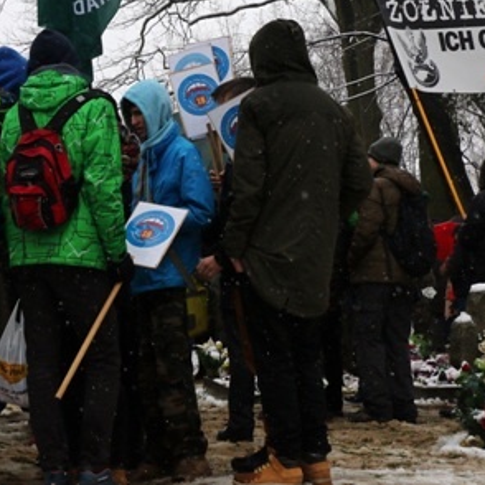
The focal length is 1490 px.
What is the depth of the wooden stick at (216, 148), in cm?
907.8
